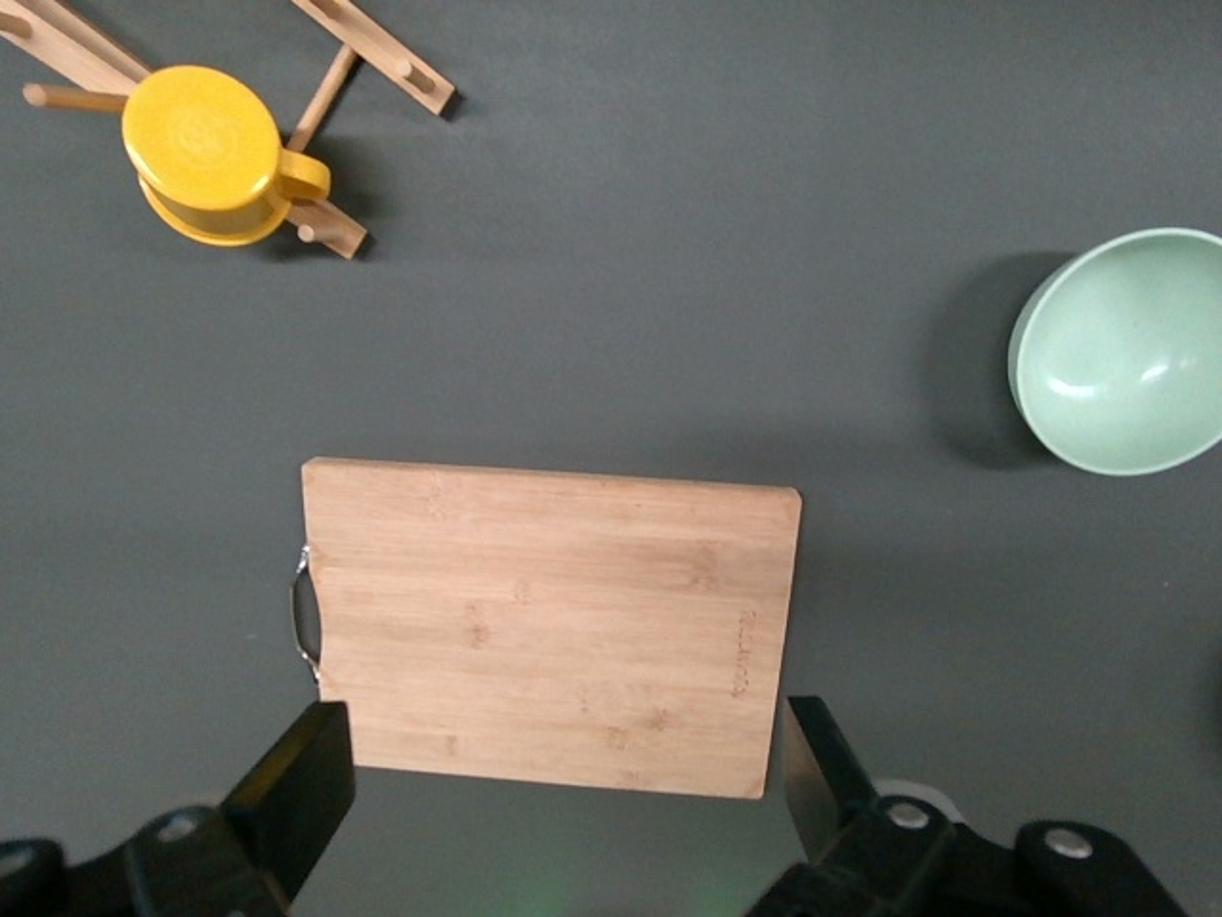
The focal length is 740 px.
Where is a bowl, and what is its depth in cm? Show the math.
Position in the image: (1117, 335)
Opposite edges: (1115, 239), (1115, 474)
Size in the image = 474 - 239 = 235 px
Actual size ~ 13.1 cm
Distance from the camera = focal length * actual size / size in the image = 740 * 13.1 / 235 = 41.3 cm
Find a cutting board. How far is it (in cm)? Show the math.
Position in the image: (531, 625)
Opposite edges: (319, 613), (782, 644)
Size in the image = sqrt((782 - 319)**2 + (644 - 613)**2) = 464 px
Actual size ~ 32.5 cm
Distance from the camera = focal length * actual size / size in the image = 740 * 32.5 / 464 = 51.8 cm
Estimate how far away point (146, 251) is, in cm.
47.0
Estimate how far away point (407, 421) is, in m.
0.490
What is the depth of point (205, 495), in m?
0.515
